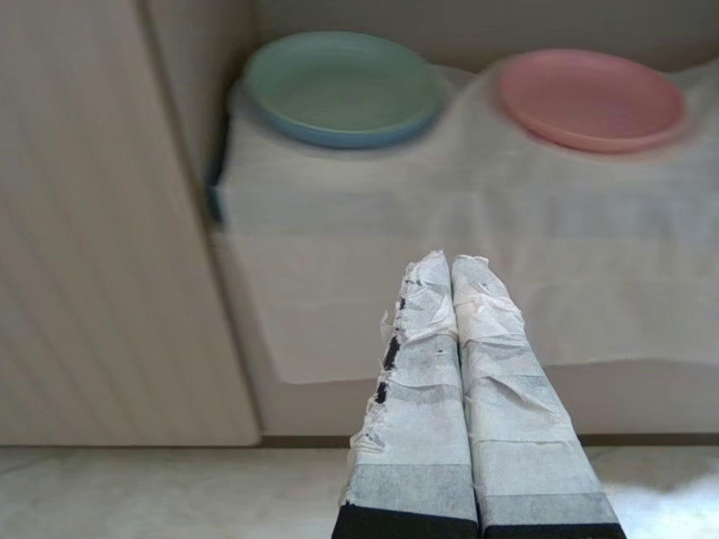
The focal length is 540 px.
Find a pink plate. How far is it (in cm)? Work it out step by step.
Position in the image: (586, 98)
Opposite edges: (499, 86), (684, 117)
Apparent span = √((684 - 499)² + (117 - 86)²) = 188 px
Real span ≈ 19.6 cm
Distance = focal length · real span / apparent span = 540 · 19.6 / 188 = 56.3 cm
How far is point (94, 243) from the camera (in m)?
0.504
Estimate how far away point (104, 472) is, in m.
0.776
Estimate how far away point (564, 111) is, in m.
0.583
